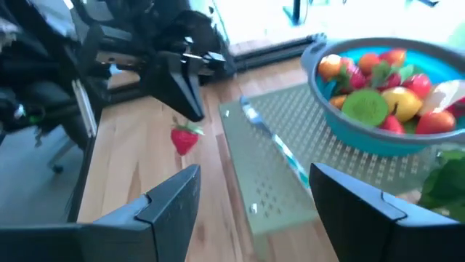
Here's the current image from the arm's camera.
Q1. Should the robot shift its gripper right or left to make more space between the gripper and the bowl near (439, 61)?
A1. left

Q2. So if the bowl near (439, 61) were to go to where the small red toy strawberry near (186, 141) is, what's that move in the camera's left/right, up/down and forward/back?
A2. left by 33.1 cm, down by 10.6 cm, back by 4.2 cm

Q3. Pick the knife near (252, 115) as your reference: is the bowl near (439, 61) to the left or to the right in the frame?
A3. right

